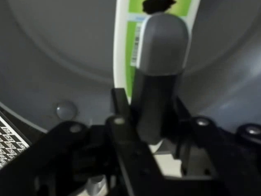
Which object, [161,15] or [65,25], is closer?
[161,15]

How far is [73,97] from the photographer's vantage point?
0.214 meters

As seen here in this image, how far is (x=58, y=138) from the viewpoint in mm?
113

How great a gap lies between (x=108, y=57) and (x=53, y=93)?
46mm

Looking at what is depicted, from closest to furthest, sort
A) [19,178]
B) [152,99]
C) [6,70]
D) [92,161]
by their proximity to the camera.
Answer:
[19,178] < [92,161] < [152,99] < [6,70]

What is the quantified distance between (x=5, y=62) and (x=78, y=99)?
56 millimetres

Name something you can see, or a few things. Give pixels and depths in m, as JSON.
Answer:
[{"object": "brush", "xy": [139, 0], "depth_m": 0.149}]

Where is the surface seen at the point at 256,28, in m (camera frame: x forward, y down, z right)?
(0.185, -0.040, 0.072)

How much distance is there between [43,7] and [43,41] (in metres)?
0.023

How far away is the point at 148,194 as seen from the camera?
0.269 feet

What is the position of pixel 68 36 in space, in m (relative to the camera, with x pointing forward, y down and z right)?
(0.204, -0.042, -0.043)

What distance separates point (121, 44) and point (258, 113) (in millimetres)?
90

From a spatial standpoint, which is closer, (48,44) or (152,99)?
(152,99)

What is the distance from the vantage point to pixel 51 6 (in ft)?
0.620

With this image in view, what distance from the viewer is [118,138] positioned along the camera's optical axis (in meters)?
0.116

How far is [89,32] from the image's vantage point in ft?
0.670

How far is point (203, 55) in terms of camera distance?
0.678 ft

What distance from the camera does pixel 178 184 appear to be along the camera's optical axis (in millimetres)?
99
